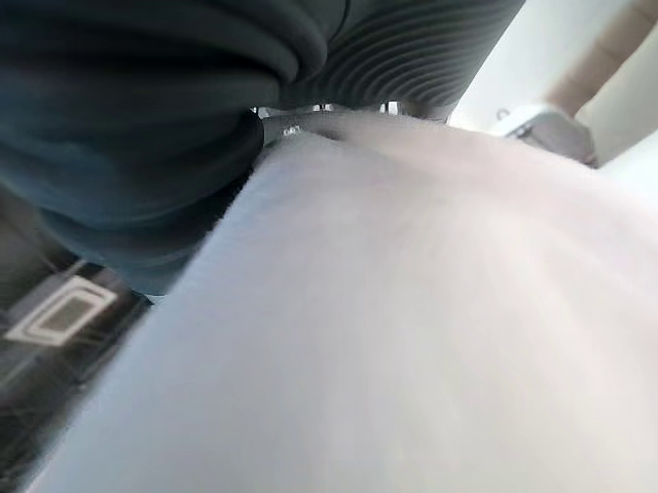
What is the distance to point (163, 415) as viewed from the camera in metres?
0.04

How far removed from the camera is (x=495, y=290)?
0.185ft

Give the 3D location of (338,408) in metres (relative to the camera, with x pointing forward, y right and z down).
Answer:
(0.042, 0.003, 0.019)

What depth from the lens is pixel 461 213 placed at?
0.07 meters

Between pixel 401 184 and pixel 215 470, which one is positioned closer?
pixel 215 470

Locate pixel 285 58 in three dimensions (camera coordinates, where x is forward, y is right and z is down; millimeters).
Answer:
(63, -5, -40)

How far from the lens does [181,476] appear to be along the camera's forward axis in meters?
0.04

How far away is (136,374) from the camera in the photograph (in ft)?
0.16

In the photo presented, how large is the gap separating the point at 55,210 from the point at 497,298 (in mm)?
82

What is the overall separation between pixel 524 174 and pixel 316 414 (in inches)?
3.03

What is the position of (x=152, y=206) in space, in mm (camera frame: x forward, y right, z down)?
(63, -31, -11)

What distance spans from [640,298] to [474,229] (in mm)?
36

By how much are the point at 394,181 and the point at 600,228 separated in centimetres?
5.1

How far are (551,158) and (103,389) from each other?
0.12 meters

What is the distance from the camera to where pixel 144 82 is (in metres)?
0.05

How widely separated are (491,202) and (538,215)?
0.50 inches

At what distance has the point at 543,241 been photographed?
0.07 meters

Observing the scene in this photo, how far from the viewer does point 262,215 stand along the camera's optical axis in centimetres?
6.2

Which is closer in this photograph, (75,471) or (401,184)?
(75,471)

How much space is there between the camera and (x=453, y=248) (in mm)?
60

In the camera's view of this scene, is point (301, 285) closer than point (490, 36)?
Yes
